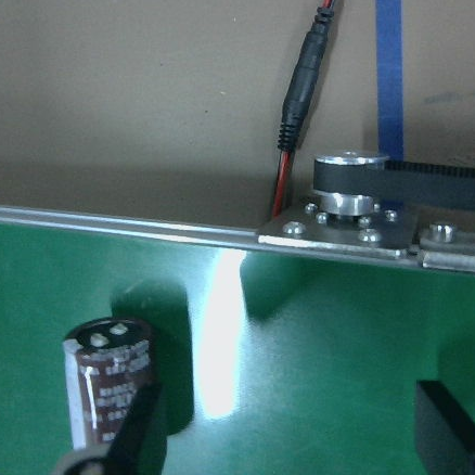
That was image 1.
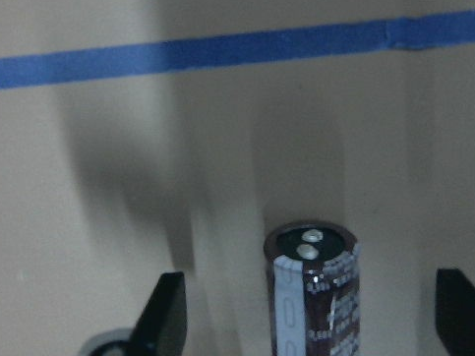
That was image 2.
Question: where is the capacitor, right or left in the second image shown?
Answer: right

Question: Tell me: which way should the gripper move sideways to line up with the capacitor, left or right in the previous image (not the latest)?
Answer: left

